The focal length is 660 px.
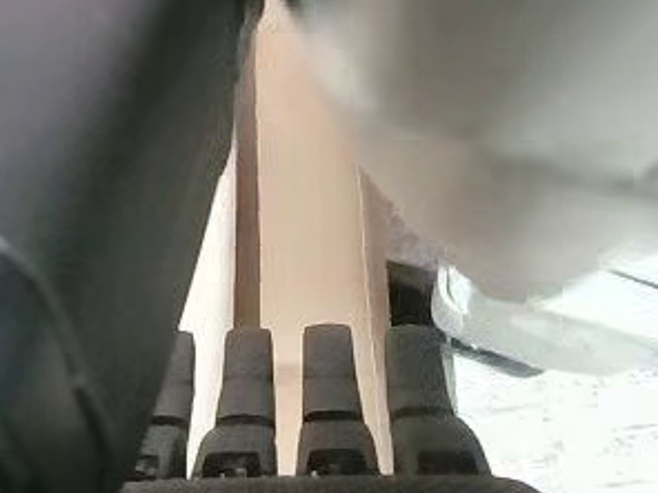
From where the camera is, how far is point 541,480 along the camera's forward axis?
58.6 centimetres

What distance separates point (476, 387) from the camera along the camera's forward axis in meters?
0.61

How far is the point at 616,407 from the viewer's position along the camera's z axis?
1.920 ft

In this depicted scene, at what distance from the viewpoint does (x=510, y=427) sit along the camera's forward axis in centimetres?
59.7
